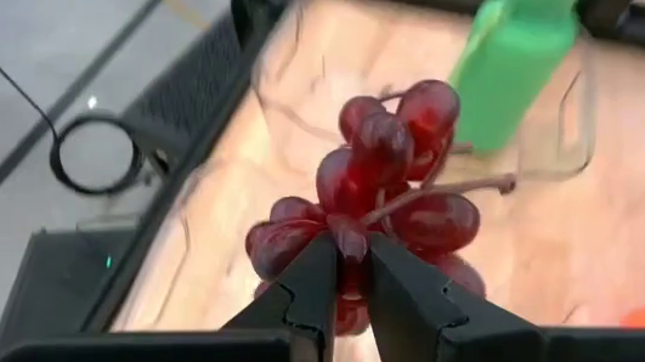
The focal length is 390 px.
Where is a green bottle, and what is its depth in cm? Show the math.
Position in the image: (522, 37)
Endpoints: (476, 14), (556, 67)
Size in pixels = √((556 − 476)² + (67 − 14)²) = 96 px
Real size ≈ 7.3 cm
Distance from the camera = focal length × real size / size in pixels = 390 × 7.3 / 96 = 29.7 cm
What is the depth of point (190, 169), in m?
0.38
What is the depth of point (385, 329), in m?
0.09
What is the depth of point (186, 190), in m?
0.38
